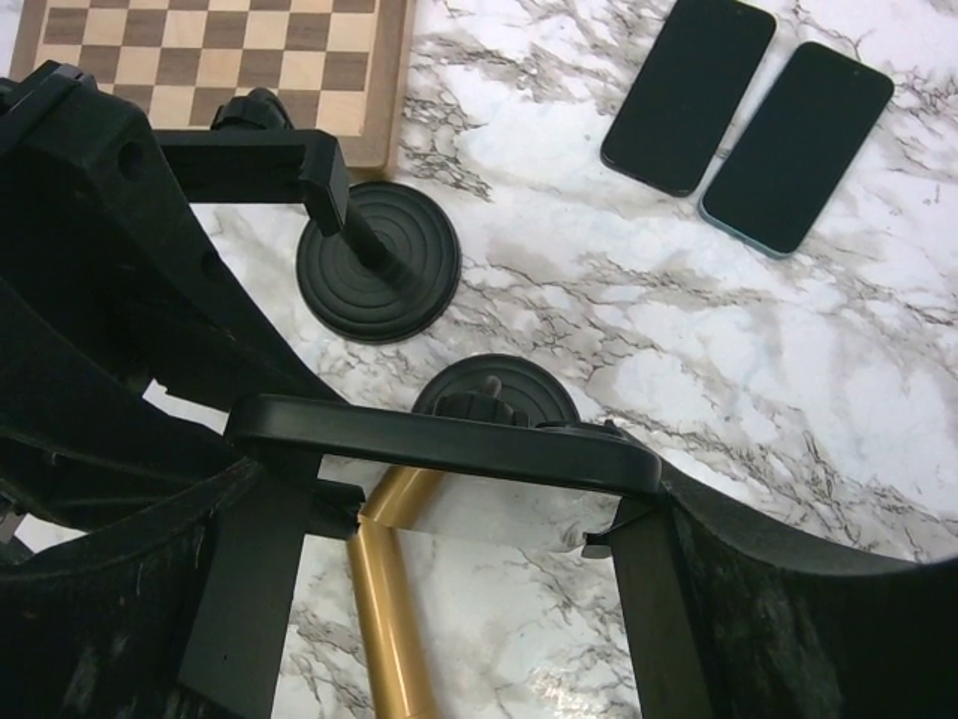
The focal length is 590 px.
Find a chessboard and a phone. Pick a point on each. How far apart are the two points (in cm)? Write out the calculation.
Chessboard: at (171, 56), depth ≈ 41.6 cm
Phone: at (816, 116), depth ≈ 39.1 cm
Difference across the image ≈ 45.1 cm
Depth difference = 41.6 - 39.1 = 2.5 cm
Straight-line distance = sqrt(difference across the image^2 + depth difference^2) = sqrt(45.1^2 + 2.5^2) = 45.2 cm
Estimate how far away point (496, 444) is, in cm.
10.4
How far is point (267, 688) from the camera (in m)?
0.112
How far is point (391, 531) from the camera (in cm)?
35.6
